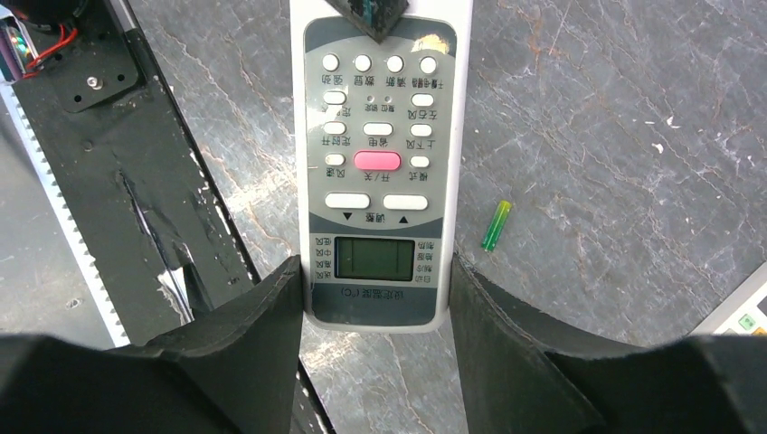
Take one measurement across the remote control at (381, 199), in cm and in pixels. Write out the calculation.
True span ≈ 9.7 cm
Edges: (381, 42), (381, 331)
Span in pixels = 331 - 42 = 289 px
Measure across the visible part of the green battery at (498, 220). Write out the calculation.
True span ≈ 4.3 cm
Edges: (486, 249), (507, 201)
Span in pixels = sqrt((507 - 486)^2 + (249 - 201)^2) = 52 px
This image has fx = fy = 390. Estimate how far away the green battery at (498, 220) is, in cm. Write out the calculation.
Depth = focal length * true span / span in pixels = 390 * 4.3 / 52 = 32.2 cm
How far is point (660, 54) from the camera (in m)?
0.333
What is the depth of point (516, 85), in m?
0.333
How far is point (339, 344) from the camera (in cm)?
32.4
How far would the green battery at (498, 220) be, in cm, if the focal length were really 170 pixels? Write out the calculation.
Depth = focal length * true span / span in pixels = 170 * 4.3 / 52 = 14.1 cm
